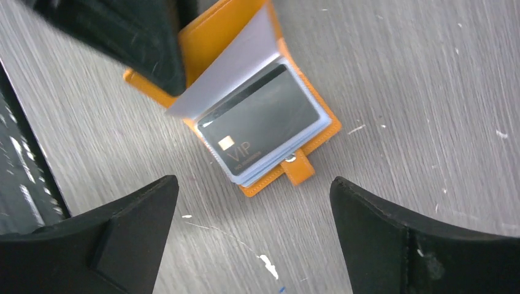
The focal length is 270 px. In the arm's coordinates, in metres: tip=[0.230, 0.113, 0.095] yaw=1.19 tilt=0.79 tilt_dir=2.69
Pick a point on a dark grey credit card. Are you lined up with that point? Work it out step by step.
Dark grey credit card: pixel (268, 111)
Where the gripper would land if it went straight down: (247, 164)
Offset right in the image ~ 0.017 m
Offset up in the image ~ 0.043 m
Image right, in the arm's axes = (cos(yaw), sin(yaw)) = (cos(1.19), sin(1.19)) = (0.372, 0.928)
Image up, in the arm's axes = (-sin(yaw), cos(yaw)) = (-0.928, 0.372)
Move = offset right * image right + offset up * image up = 0.017 * (0.372, 0.928) + 0.043 * (-0.928, 0.372) = (-0.034, 0.032) m
New position = tip + move = (0.230, 0.113) + (-0.034, 0.032) = (0.196, 0.145) m
Distance to move = sqrt((-0.034)**2 + 0.032**2) = 0.047 m
Lined up (within 0.02 m)? 0.047 >= 0.02, so no
